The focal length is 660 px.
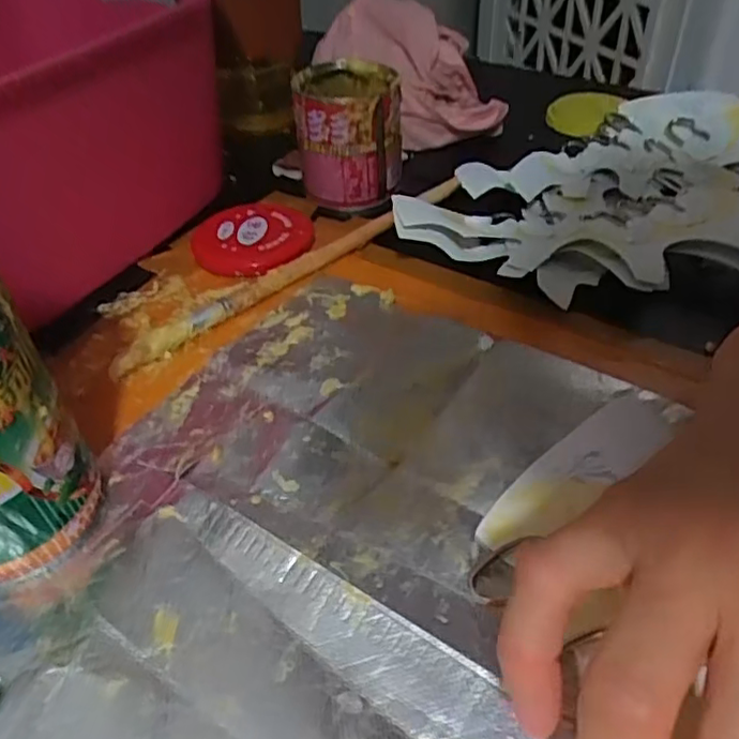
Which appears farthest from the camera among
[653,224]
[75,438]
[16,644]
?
[653,224]

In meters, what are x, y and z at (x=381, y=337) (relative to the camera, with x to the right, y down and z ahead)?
(0.006, -0.016, 0.325)

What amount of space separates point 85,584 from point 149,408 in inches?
3.34

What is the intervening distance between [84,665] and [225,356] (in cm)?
14.6

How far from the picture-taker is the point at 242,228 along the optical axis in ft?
1.250

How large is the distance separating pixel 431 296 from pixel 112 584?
20.1cm

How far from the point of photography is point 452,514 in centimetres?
24.9

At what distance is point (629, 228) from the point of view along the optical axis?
348 mm

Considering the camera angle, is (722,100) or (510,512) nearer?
(510,512)

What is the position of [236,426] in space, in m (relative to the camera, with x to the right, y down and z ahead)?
(-0.057, 0.025, 0.284)

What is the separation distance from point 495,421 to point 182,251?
212 mm

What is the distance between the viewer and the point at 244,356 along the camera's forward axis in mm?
314

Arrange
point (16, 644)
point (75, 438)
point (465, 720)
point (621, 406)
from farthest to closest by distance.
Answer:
point (621, 406)
point (75, 438)
point (16, 644)
point (465, 720)

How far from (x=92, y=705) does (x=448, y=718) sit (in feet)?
0.351

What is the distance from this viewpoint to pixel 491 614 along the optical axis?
0.218m

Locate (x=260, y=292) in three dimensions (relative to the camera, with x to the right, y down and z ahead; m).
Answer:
(-0.056, -0.039, 0.338)

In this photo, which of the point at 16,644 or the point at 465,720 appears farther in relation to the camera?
the point at 16,644

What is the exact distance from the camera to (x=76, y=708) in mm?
199

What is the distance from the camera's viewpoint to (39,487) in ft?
0.723

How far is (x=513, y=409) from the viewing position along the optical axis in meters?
0.282

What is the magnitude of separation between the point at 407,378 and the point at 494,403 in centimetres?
4.1

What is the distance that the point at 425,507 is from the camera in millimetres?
255

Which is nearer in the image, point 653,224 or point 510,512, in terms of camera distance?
point 510,512
